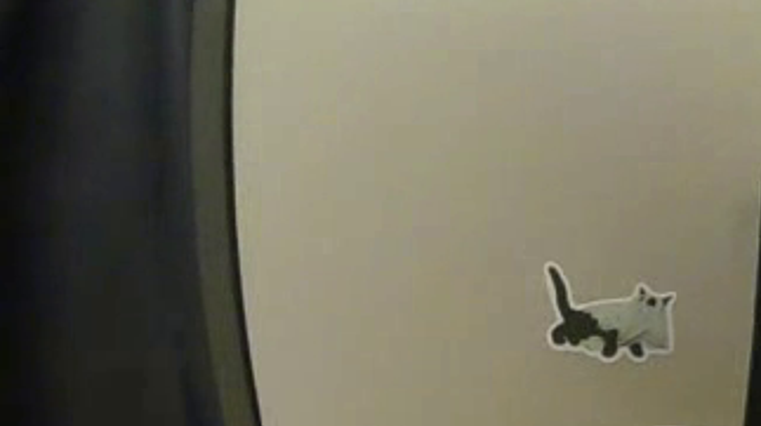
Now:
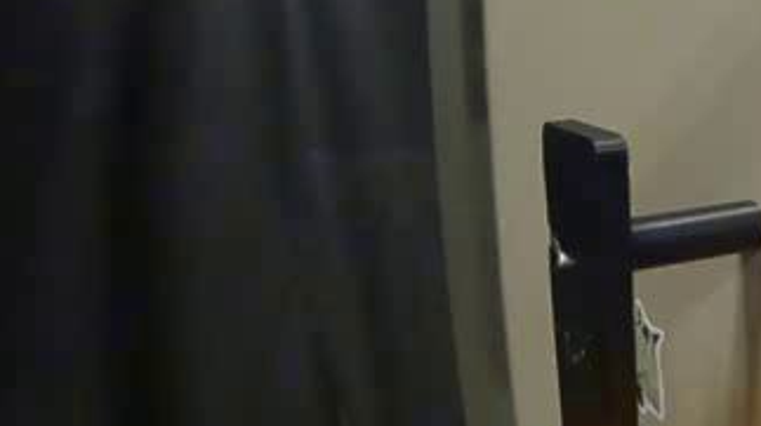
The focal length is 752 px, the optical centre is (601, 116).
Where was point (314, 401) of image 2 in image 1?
out of view
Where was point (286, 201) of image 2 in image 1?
[161, 230]
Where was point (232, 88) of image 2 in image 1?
[112, 111]
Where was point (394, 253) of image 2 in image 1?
hidden
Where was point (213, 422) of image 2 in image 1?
out of view
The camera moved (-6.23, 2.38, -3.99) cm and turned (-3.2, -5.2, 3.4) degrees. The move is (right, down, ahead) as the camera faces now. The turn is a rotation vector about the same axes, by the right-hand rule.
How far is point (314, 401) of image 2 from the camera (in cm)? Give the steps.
Same point in image 1: out of view, so can't triangulate
Depth by eye ~ 101.7 cm
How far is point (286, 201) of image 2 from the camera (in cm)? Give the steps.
Same point in image 1: (161, 230)
Lens distortion: too large to triangulate
Depth by eye ~ 102.2 cm
